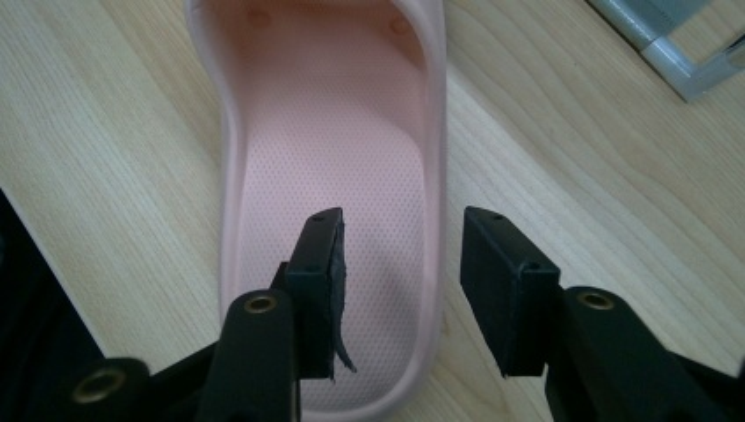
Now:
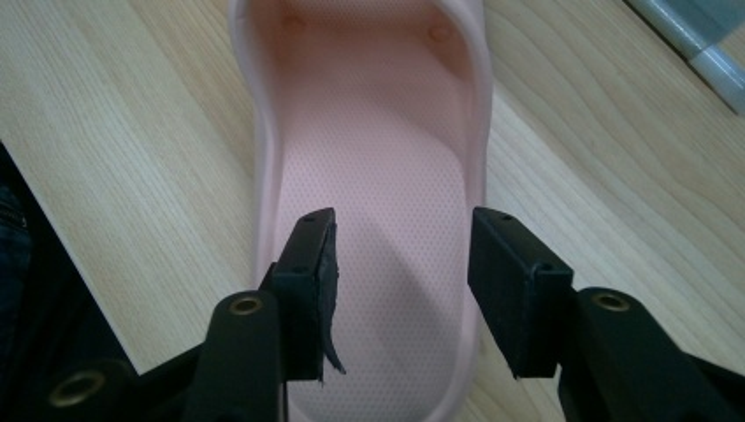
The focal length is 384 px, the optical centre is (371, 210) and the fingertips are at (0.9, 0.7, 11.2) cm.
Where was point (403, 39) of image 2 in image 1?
[365, 32]
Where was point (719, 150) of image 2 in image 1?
[670, 136]
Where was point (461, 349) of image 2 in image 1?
[420, 327]
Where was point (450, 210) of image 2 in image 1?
[412, 198]
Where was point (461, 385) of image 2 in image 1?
[421, 361]
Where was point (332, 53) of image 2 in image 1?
[296, 46]
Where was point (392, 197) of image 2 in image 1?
[356, 186]
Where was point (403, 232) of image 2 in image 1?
[366, 221]
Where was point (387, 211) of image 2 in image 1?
[351, 199]
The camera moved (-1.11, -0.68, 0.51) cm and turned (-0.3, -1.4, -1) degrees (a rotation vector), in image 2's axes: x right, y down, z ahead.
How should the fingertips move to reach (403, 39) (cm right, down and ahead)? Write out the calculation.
In image 1: (365, 32)
Lens distortion: small
Without the rotation = (365, 32) rotated by (0.3, 1.4, 1) degrees = (378, 30)
Shift in x = 378 − 403 = -25 px
Pixels from centre = 378 − 371 = 7 px
Depth = (focal length × move right − pixels from centre × move ahead) ÷ shift = (384 × (-1.11) − 7 × 0.51) ÷ (-25) = (-426.24 − 3.57) ÷ (-25) = -429.81 ÷ (-25) = 17.2 cm
Right of the camera = (x − centre x) × depth ÷ focal length = (403 − 371) × 17.2 ÷ 384 = 1.4 cm
Down from the camera = (y − centre y) × depth ÷ focal length = (39 − 210) × 17.2 ÷ 384 = -7.7 cm
Offset = (right, down, depth) − fingertips = (1.4, -7.7, 17.2) − (0.9, 0.7, 11.2) = (0.5, -8.4, 6.0) cm
Would closing now pinch that exact spot? no
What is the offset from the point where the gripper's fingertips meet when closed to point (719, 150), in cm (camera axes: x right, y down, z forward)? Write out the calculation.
In image 1: (670, 136)
Lens distortion: small
Without the rotation = (670, 136) rotated by (0.3, 1.4, 1) degrees = (687, 138)
Shift in x = 687 − 719 = -32 px
Pixels from centre = 687 − 371 = 316 px
Depth = (focal length × move right − pixels from centre × move ahead) ÷ shift = (384 × (-1.11) − 316 × 0.51) ÷ (-32) = (-426.24 − 161.16) ÷ (-32) = -587.4 ÷ (-32) = 18.4 cm
Right of the camera ≈ 16.9 cm
Down from the camera ≈ -2.9 cm
Offset = (right, down, depth) − fingertips = (16.9, -2.9, 18.4) − (0.9, 0.7, 11.2) = (16.0, -3.6, 7.2) cm
Would closing now pinch that exact spot? no
